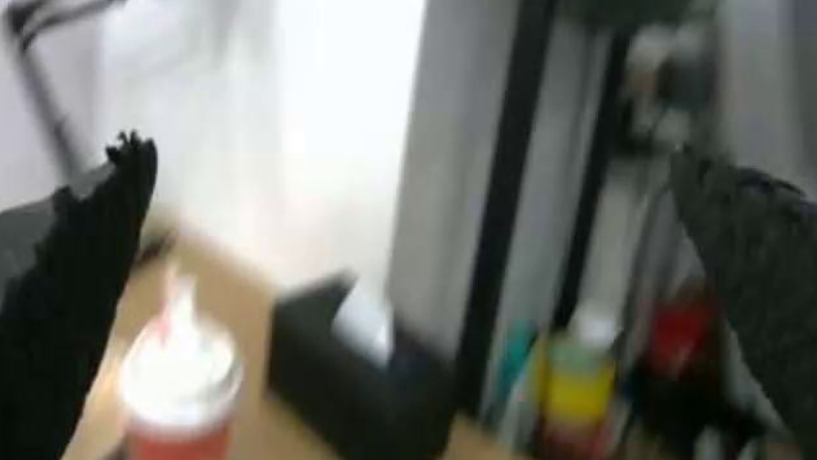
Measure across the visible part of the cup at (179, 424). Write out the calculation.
Physical span ≈ 7.3 cm
Edges: (124, 424), (231, 424)
Span in pixels = 231 − 124 = 107 px
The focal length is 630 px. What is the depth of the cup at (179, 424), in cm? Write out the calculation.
Distance from the camera = focal length × physical span ÷ span in pixels = 630 × 7.3 ÷ 107 = 43.0 cm
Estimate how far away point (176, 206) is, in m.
1.123
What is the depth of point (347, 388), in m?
0.681
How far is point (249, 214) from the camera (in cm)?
101.0
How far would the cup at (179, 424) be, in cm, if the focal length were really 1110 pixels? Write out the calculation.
Distance from the camera = focal length × physical span ÷ span in pixels = 1110 × 7.3 ÷ 107 = 75.7 cm
